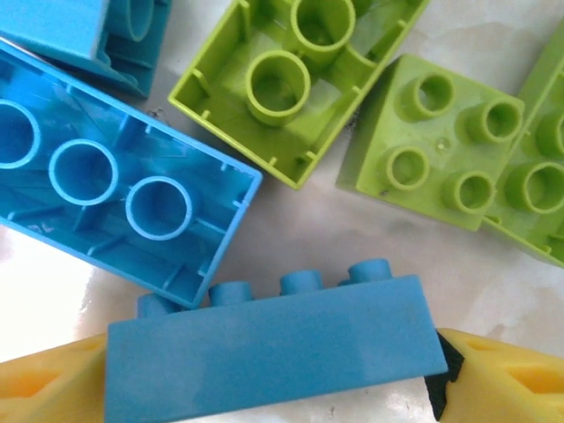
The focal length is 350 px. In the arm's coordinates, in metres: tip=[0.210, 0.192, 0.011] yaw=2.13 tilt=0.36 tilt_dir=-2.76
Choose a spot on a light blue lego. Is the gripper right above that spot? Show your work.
Light blue lego: pixel (241, 352)
Spot straight below the gripper: (284, 346)
Error right in the picture: about -0.010 m
Error up in the picture: about 0.011 m
Picture right, in the arm's axes = (cos(yaw), sin(yaw)) = (cos(2.13), sin(2.13)) = (-0.531, 0.848)
Picture up, in the arm's axes = (-sin(yaw), cos(yaw)) = (-0.848, -0.531)
Move = error right * picture right + error up * picture up = -0.010 * (-0.531, 0.848) + 0.011 * (-0.848, -0.531) = (-0.004, -0.014) m
New position = tip + move = (0.210, 0.192) + (-0.004, -0.014) = (0.206, 0.178) m
Distance to move = sqrt((-0.004)^2 + (-0.014)^2) = 0.015 m
Lined up (within 0.02 m)? 0.015 < 0.02, so yes
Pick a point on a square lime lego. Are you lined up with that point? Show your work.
Square lime lego: pixel (429, 149)
Spot straight below the gripper: (284, 346)
Error right in the picture: about 0.031 m
Error up in the picture: about 0.051 m
Picture right, in the arm's axes = (cos(yaw), sin(yaw)) = (cos(2.13), sin(2.13)) = (-0.531, 0.848)
Picture up, in the arm's axes = (-sin(yaw), cos(yaw)) = (-0.848, -0.531)
Move = error right * picture right + error up * picture up = 0.031 * (-0.531, 0.848) + 0.051 * (-0.848, -0.531) = (-0.060, -0.001) m
New position = tip + move = (0.210, 0.192) + (-0.060, -0.001) = (0.150, 0.191) m
Distance to move = sqrt((-0.060)^2 + (-0.001)^2) = 0.060 m
Lined up (within 0.02 m)? 0.060 >= 0.02, so no
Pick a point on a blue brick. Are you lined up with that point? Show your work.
Blue brick: pixel (132, 26)
Spot straight below the gripper: (284, 346)
Error right in the picture: about -0.032 m
Error up in the picture: about 0.077 m
Picture right, in the arm's axes = (cos(yaw), sin(yaw)) = (cos(2.13), sin(2.13)) = (-0.531, 0.848)
Picture up, in the arm's axes = (-sin(yaw), cos(yaw)) = (-0.848, -0.531)
Move = error right * picture right + error up * picture up = -0.032 * (-0.531, 0.848) + 0.077 * (-0.848, -0.531) = (-0.048, -0.068) m
New position = tip + move = (0.210, 0.192) + (-0.048, -0.068) = (0.162, 0.124) m
Distance to move = sqrt((-0.048)^2 + (-0.068)^2) = 0.083 m
Lined up (within 0.02 m)? 0.083 >= 0.02, so no
